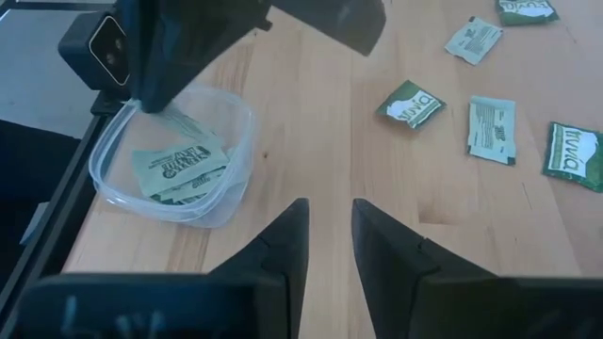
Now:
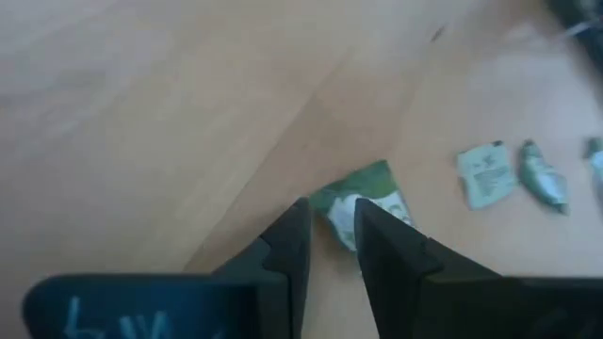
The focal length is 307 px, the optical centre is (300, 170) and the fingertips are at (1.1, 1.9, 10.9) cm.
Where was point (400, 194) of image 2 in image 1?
[422, 88]
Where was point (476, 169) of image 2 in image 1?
[463, 45]
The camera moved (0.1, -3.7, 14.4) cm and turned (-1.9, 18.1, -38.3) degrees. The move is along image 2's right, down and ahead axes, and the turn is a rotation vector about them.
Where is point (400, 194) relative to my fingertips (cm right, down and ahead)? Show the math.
Same point in image 1: (422, 88)
Lens distortion: small
Without the rotation = (422, 88) rotated by (1.9, -18.1, 38.3) degrees = (351, 142)
Shift in y = 142 − 194 = -52 px
Pixels from centre = 142 − 170 = -28 px
Depth = (focal length × move down − pixels from centre × move ahead) ÷ shift = (307 × (-3.7) − (-28) × 14.4) ÷ (-52) = (-1135.9 − (-403.2)) ÷ (-52) = -732.7 ÷ (-52) = 14.1 cm
Right of the camera = (x − centre x) × depth ÷ focal length = (400 − 300) × 14.1 ÷ 307 = 4.6 cm
Down from the camera = (y − centre y) × depth ÷ focal length = (194 − 170) × 14.1 ÷ 307 = 1.1 cm
Offset = (right, down, depth) − fingertips = (4.6, 1.1, 14.1) − (1.1, 1.9, 10.9) = (3.5, -0.8, 3.2) cm
Between the fingers? no
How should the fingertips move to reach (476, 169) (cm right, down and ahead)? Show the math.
Same point in image 1: (463, 45)
Lens distortion: small
Without the rotation = (463, 45) rotated by (1.9, -18.1, 38.3) degrees = (398, 135)
Shift in x = 398 − 476 = -78 px
Pixels from centre = 398 − 300 = 98 px
Depth = (focal length × move right − pixels from centre × move ahead) ÷ shift = (307 × 0.1 − 98 × 14.4) ÷ (-78) = (30.7 − 1411.2) ÷ (-78) = -1380.5 ÷ (-78) = 17.7 cm
Right of the camera = (x − centre x) × depth ÷ focal length = (476 − 300) × 17.7 ÷ 307 = 10.1 cm
Down from the camera = (y − centre y) × depth ÷ focal length = (169 − 170) × 17.7 ÷ 307 = -0.1 cm
Offset = (right, down, depth) − fingertips = (10.1, -0.1, 17.7) − (1.1, 1.9, 10.9) = (9.0, -2.0, 6.8) cm
Between the fingers? no
